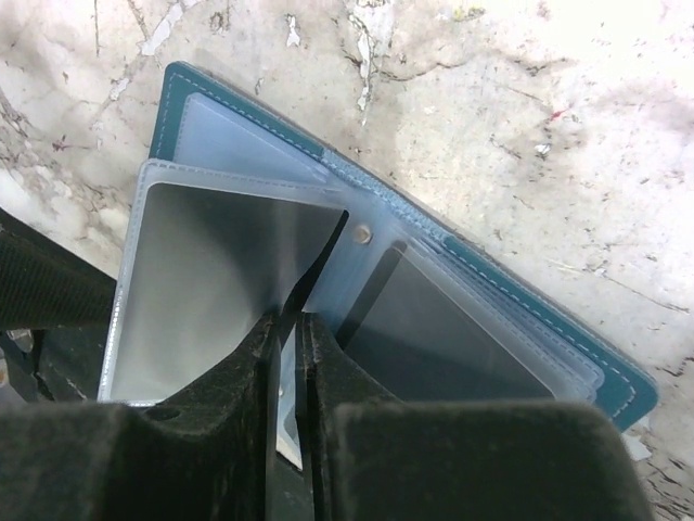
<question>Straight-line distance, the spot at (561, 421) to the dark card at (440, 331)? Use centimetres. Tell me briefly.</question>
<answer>About 9 cm apart.</answer>
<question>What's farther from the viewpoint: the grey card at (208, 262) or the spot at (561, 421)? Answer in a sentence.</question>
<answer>My answer is the grey card at (208, 262).</answer>
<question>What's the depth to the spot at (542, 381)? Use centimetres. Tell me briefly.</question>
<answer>Around 11 cm.</answer>
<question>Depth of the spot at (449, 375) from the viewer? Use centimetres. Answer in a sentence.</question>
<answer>That's 12 cm.</answer>
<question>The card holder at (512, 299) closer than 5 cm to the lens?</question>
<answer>no</answer>
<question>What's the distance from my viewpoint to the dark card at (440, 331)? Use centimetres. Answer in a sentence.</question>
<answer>That's 12 cm.</answer>
